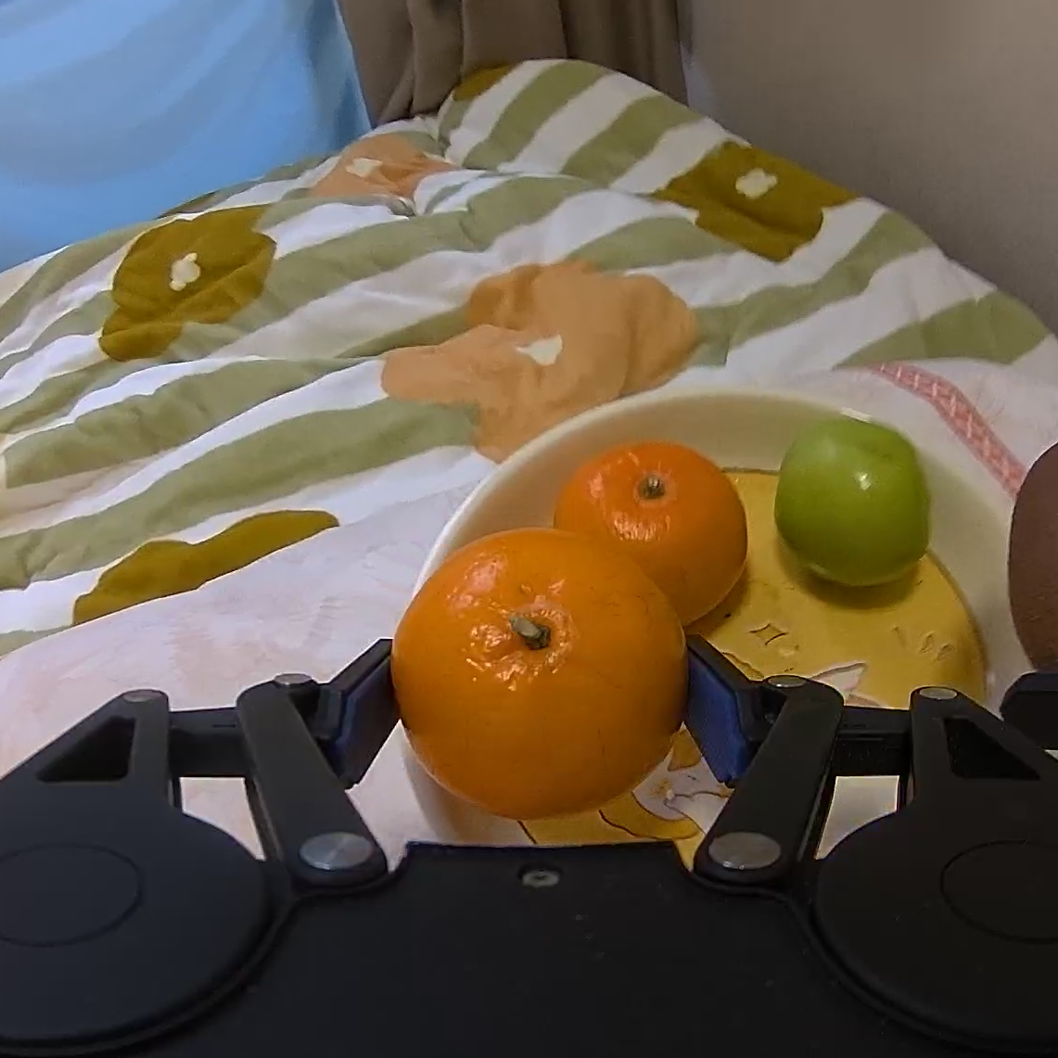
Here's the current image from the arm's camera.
Along the viewing direction, how far away is the striped flowered quilt at [323, 344]? Report lengths in centimetres. A rough figure will do. Just the number.
65
Distance, the striped flowered quilt at [323, 344] to the bowl at [740, 427]? Report lengths in centimetres. A rough figure will do. Just the number.
52
What's nearer the camera in this picture, the bowl or the large orange at [540, 657]?
large orange
Before I pick it up, is the large orange at [540, 657] wider than 3 cm? (yes/no)
yes
